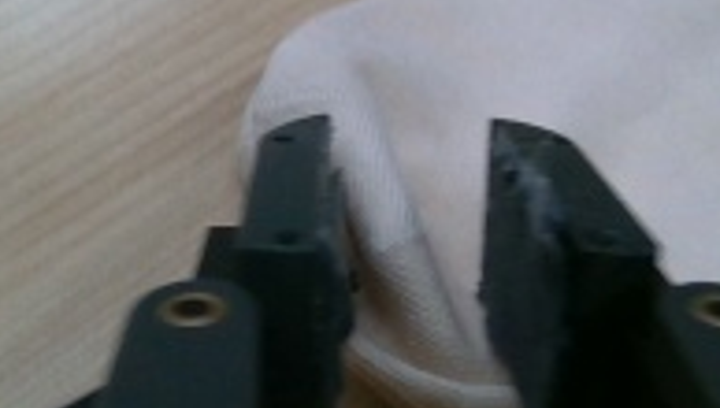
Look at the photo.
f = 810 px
* **farther item, the point at 458,287 vs the point at 298,198:** point at 458,287
* **distance from camera to the point at 369,272 (cm):** 10
* **more remote of the point at 53,79 and the point at 172,369:** point at 53,79
* **camera-to-point at 677,354 distance (cm):** 7
* **camera-to-point at 250,242 distance (cm):** 7
